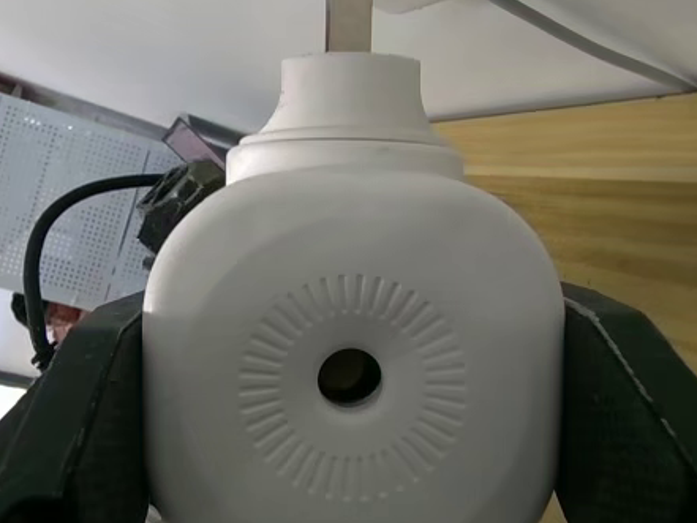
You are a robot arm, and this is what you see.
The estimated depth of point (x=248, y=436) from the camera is 7.9 centimetres.
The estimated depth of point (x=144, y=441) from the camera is 7.9 centimetres.
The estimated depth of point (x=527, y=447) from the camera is 8.3 centimetres.
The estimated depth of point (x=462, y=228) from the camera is 8.1 centimetres.
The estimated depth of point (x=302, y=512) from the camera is 8.0 centimetres.
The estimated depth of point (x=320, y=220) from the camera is 7.7 centimetres.
